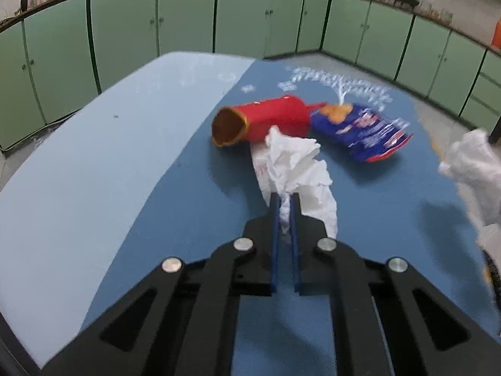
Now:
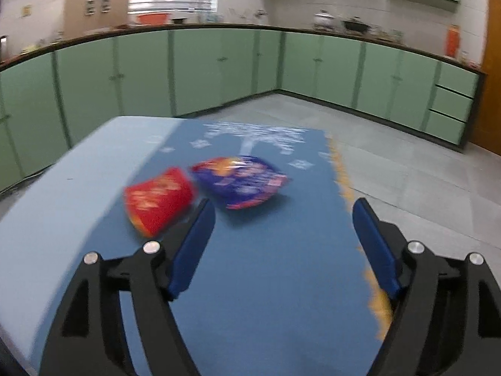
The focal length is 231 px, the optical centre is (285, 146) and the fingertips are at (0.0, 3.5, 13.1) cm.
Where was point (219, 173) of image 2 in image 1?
[337, 119]
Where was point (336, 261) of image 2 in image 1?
[456, 228]
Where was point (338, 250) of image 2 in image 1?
[455, 217]
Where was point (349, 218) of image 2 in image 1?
[453, 187]
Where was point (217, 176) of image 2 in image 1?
[335, 123]
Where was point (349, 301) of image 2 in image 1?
[468, 266]
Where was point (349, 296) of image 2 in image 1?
[471, 263]
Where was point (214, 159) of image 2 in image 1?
[320, 103]
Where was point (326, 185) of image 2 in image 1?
[428, 150]
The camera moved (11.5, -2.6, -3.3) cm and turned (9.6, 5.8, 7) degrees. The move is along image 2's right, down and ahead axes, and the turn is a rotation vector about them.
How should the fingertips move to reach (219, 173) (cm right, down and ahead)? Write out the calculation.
Match in image 1: (337, 119)
Lens distortion: small
Without the rotation = (337, 119) rotated by (-9.6, -5.8, -7) degrees = (311, 153)
Shift in x = 311 - 219 = 92 px
Pixels from centre = 311 - 285 = 26 px
Depth = (focal length * move right - pixels from centre * move ahead) / shift = (231 * 11.5 - 26 * (-3.3)) / 92 = (2656.5 - (-85.8)) / 92 = 2742.3 / 92 = 29.8 cm
Right of the camera: about -8.8 cm
Down from the camera: about 3.6 cm
From the fingertips = (right, down, depth) - fingertips = (-8.8, 3.6, 29.8) - (0.0, 3.5, 13.1) = (-8.8, 0.1, 16.7) cm
Would the fingertips close on that exact spot? no
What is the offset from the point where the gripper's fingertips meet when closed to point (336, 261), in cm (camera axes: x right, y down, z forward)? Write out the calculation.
Match in image 1: (456, 228)
Lens distortion: too large to triangulate
Estimated depth: about 21.3 cm
Right of the camera: about 5.3 cm
Down from the camera: about 11.9 cm
From the fingertips = (right, down, depth) - fingertips = (5.3, 11.9, 21.3) - (0.0, 3.5, 13.1) = (5.3, 8.4, 8.2) cm
Would the fingertips close on that exact spot? no
